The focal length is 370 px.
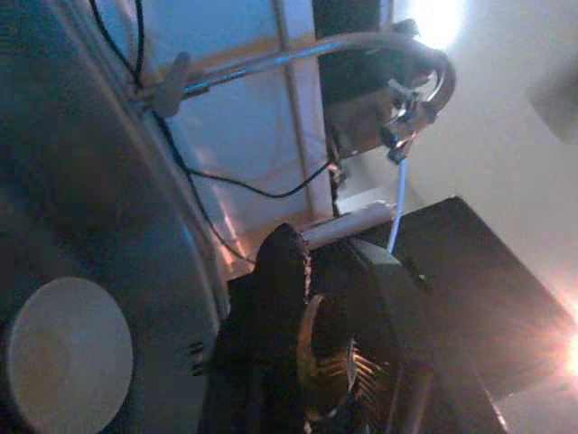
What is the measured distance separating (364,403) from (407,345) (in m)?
0.015

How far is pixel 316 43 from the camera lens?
1.341 ft

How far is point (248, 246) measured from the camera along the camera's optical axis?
68.9cm

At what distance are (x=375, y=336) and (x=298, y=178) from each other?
570 mm

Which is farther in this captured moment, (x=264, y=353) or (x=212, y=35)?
(x=212, y=35)

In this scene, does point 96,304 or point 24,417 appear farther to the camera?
point 96,304

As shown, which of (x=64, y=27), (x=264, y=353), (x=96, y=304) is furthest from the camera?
(x=96, y=304)

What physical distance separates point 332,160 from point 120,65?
344 mm

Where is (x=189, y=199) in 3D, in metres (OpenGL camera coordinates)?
(-0.155, 0.028, -0.556)

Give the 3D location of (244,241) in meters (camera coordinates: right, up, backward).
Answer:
(-0.087, -0.045, -0.685)

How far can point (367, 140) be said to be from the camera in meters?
0.626

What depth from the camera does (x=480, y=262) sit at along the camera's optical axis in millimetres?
534

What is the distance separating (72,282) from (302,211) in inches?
15.65

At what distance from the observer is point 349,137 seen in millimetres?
622

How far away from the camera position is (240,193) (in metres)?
0.631

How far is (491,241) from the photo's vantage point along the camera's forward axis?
1.812 ft

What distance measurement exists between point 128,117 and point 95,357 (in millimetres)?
274

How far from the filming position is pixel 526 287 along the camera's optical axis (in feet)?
1.672

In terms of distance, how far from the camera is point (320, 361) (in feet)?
0.235

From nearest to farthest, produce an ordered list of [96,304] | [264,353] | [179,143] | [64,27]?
[264,353]
[64,27]
[96,304]
[179,143]

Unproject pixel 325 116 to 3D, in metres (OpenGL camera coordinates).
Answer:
(0.056, 0.166, -0.597)

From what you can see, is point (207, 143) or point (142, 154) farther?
point (207, 143)

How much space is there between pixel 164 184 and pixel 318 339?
0.446 meters
